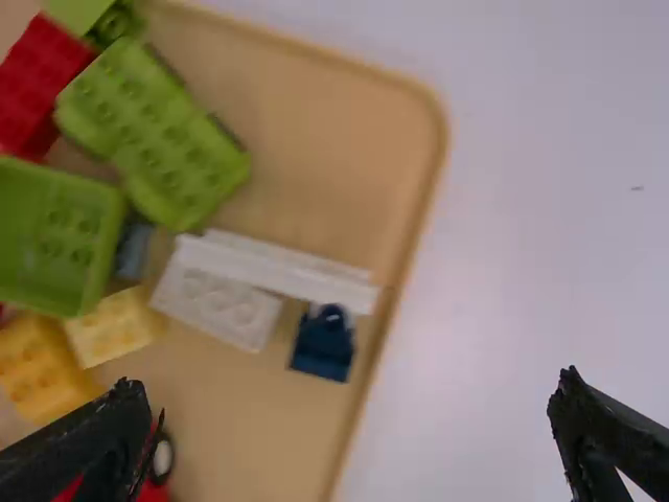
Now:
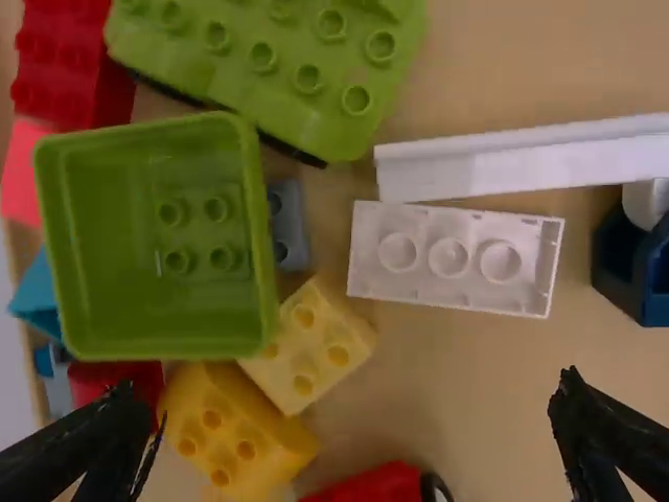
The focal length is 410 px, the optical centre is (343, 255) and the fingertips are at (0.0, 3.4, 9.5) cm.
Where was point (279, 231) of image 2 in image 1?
[124, 252]
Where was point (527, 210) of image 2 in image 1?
[274, 293]
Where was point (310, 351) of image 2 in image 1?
[111, 330]
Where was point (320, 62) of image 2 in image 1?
[181, 172]
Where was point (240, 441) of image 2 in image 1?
[42, 376]
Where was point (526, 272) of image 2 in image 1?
[254, 325]
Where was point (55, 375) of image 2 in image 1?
out of view
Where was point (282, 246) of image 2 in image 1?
[123, 261]
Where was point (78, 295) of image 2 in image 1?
out of view
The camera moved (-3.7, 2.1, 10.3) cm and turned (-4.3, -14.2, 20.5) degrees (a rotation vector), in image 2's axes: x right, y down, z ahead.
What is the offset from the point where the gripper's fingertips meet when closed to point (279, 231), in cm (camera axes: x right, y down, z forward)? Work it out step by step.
In image 1: (124, 252)
Lens distortion: small
Without the rotation = (124, 252) rotated by (4.3, 14.2, -20.5) degrees = (246, 276)
Disparity in y = 276 - 231 = 45 px
Pixels from centre = 276 - 255 = 21 px
Depth = (focal length · move down - pixels from centre · move ahead) / disparity = (410 · 2.1 - 21 · 10.3) / 45 = (861 - 216.3) / 45 = 644.7 / 45 = 14.3 cm
Right of the camera = (x - centre x) · depth / focal length = (279 - 343) · 14.3 / 410 = -2.2 cm
Down from the camera = (y - centre y) · depth / focal length = (231 - 255) · 14.3 / 410 = -0.8 cm
Offset = (right, down, depth) - fingertips = (-2.2, -0.8, 14.3) - (0.0, 3.4, 9.5) = (-2.2, -4.2, 4.8) cm
Is that point where the fingertips would close? no
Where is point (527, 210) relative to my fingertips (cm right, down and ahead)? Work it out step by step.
In image 1: (274, 293)
Lens distortion: small
Without the rotation = (274, 293) rotated by (4.3, 14.2, -20.5) degrees = (386, 266)
Disparity in x = 386 - 527 = -141 px
Pixels from centre = 386 - 343 = 43 px
Depth = (focal length · move right - pixels from centre · move ahead) / disparity = (410 · (-3.7) - 43 · 10.3) / (-141) = (-1517 - 442.9) / (-141) = -1959.9 / (-141) = 13.9 cm
Right of the camera = (x - centre x) · depth / focal length = (527 - 343) · 13.9 / 410 = 6.2 cm
Down from the camera = (y - centre y) · depth / focal length = (210 - 255) · 13.9 / 410 = -1.5 cm
Offset = (right, down, depth) - fingertips = (6.2, -1.5, 13.9) - (0.0, 3.4, 9.5) = (6.2, -4.9, 4.4) cm
Is that point where the fingertips would close? no
